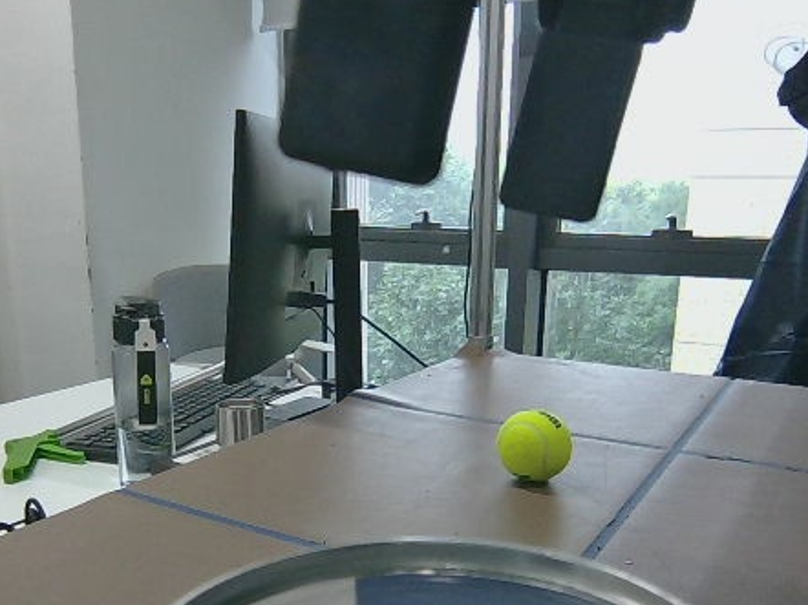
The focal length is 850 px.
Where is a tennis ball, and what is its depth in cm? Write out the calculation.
Position in the image: (532, 437)
Endpoints: (498, 445), (571, 445)
Apparent span = 571 - 498 = 73 px
Actual span: about 6.5 cm
Distance from the camera = focal length * actual span / apparent span = 850 * 6.5 / 73 = 75.7 cm
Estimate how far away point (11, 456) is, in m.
1.130
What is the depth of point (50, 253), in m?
2.347
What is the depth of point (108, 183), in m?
2.321
